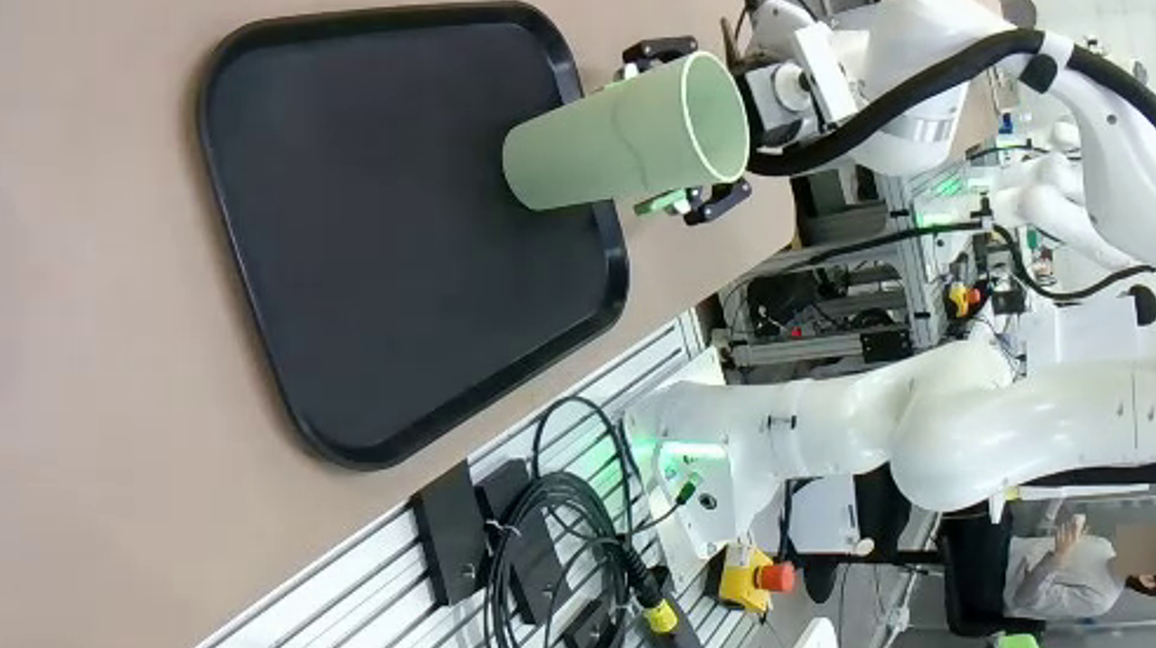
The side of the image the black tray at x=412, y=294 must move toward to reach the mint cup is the right.
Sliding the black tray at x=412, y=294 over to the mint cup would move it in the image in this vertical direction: up.
